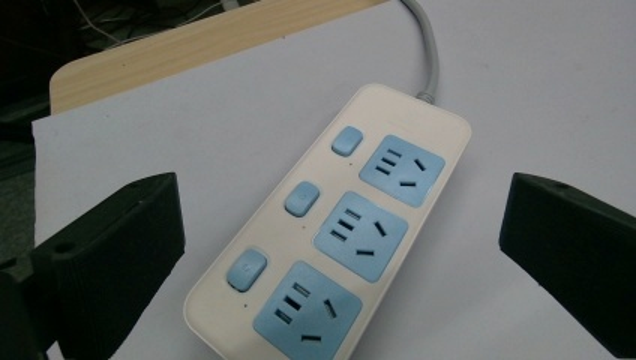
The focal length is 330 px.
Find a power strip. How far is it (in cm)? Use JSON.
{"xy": [284, 300], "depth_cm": 13.5}
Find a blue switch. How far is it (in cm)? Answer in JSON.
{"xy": [248, 266], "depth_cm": 14.1}
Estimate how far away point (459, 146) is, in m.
0.170
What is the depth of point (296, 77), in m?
0.246
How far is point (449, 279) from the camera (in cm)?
16.3
